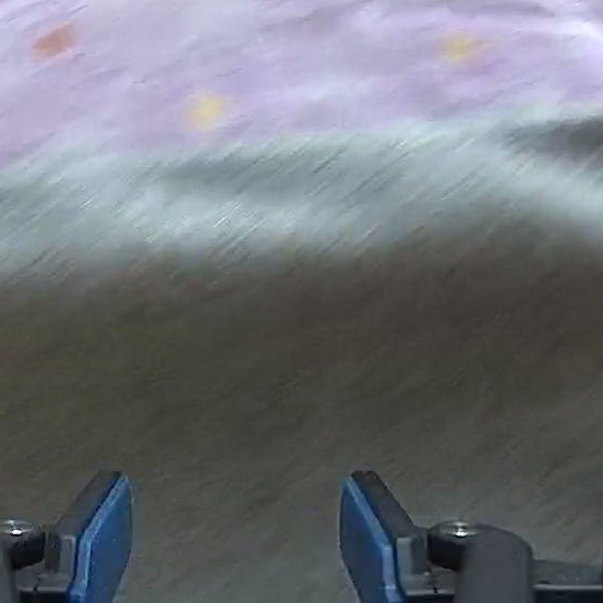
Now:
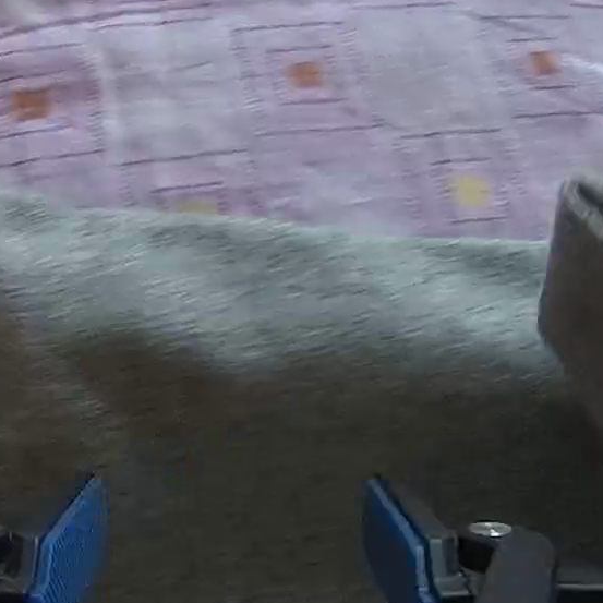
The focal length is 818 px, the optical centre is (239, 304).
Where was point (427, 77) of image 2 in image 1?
[172, 15]
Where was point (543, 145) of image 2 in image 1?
[292, 50]
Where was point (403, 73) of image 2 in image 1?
[149, 17]
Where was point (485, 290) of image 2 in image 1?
[184, 197]
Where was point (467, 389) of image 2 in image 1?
[157, 293]
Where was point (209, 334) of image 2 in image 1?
out of view
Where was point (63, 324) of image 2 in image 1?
out of view
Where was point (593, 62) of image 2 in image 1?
out of view
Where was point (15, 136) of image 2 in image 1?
out of view
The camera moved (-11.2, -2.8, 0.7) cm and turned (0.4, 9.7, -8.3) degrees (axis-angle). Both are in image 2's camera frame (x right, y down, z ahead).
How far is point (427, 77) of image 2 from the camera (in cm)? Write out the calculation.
Match in image 1: (172, 15)
Lens distortion: too large to triangulate
Depth ≈ 24.8 cm
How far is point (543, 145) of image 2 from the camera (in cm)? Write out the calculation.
Match in image 1: (292, 50)
Lens distortion: too large to triangulate
Depth ≈ 24.5 cm
